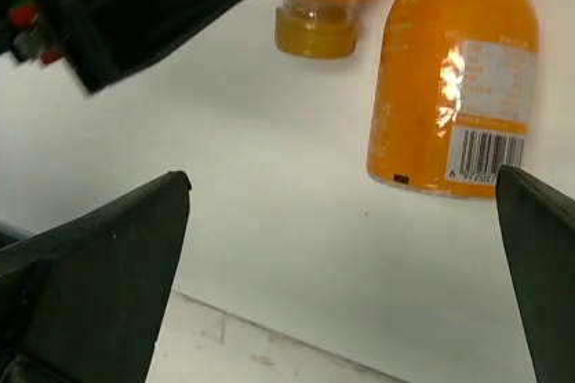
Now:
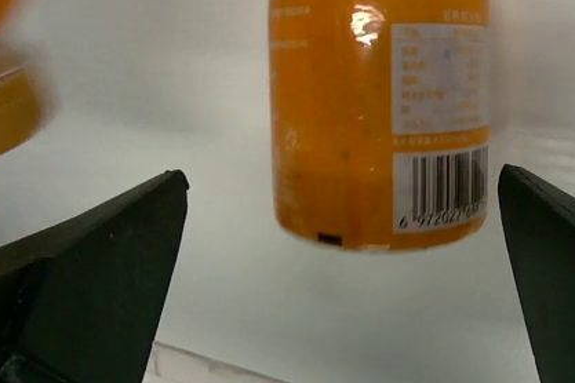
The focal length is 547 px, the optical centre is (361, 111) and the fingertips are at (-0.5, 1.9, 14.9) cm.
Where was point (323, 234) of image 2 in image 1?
[397, 175]
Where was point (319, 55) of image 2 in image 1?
[413, 55]
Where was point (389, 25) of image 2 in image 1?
[461, 40]
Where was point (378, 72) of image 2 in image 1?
[449, 70]
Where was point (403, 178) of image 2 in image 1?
[456, 143]
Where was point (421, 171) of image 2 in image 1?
[469, 140]
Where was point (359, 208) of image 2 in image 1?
[423, 159]
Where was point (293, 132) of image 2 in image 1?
[388, 106]
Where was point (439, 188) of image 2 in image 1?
[481, 155]
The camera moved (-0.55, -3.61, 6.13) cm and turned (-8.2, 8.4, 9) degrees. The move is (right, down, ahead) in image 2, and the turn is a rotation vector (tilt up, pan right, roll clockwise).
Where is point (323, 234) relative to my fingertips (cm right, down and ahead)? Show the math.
Match in image 1: (397, 175)
Lens distortion: small
With the camera's turn undone = (397, 175) rotated by (8.2, -8.4, -9) degrees = (320, 97)
Shift in y = 97 - 234 = -137 px
Pixels from centre = 97 - 111 = -14 px
Depth = (focal length · move down - pixels from centre · move ahead) / shift = (547 · (-3.61) - (-14) · 6.13) / (-137) = (-1974.67 - (-85.82)) / (-137) = -1888.85 / (-137) = 13.8 cm
Right of the camera = (x - centre x) · depth / focal length = (323 - 361) · 13.8 / 547 = -1.0 cm
Down from the camera = (y - centre y) · depth / focal length = (234 - 111) · 13.8 / 547 = 3.1 cm
From the fingertips = (right, down, depth) - fingertips = (-1.0, 3.1, 13.8) - (-0.5, 1.9, 14.9) = (-0.5, 1.2, -1.1) cm
Would the fingertips close on that exact spot? yes
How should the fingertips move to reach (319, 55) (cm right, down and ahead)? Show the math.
Match in image 1: (413, 55)
Lens distortion: small
With the camera's turn undone = (413, 55) rotated by (8.2, -8.4, -9) degrees = (317, -27)
Shift in y = -27 - 55 = -82 px
Pixels from centre = -27 - 111 = -138 px
Depth = (focal length · move down - pixels from centre · move ahead) / shift = (547 · (-3.61) - (-138) · 6.13) / (-82) = (-1974.67 - (-845.94)) / (-82) = -1128.73 / (-82) = 13.8 cm
Right of the camera = (x - centre x) · depth / focal length = (319 - 361) · 13.8 / 547 = -1.1 cm
Down from the camera = (y - centre y) · depth / focal length = (55 - 111) · 13.8 / 547 = -1.4 cm
From the fingertips = (right, down, depth) - fingertips = (-1.1, -1.4, 13.8) - (-0.5, 1.9, 14.9) = (-0.6, -3.3, -1.1) cm
Would the fingertips close on that exact spot? no
